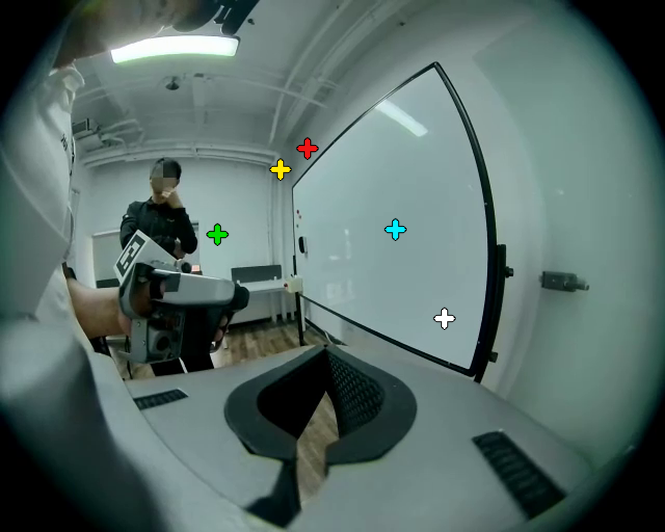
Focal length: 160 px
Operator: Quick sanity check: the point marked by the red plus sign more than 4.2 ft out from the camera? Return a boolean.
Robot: true
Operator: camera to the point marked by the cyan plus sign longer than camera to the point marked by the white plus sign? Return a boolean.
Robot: true
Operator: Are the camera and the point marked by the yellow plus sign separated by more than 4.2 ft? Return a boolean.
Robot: true
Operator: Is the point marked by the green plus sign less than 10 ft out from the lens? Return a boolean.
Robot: true
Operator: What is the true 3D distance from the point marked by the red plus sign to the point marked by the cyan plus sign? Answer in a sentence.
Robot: That's roughly 7.9 ft.
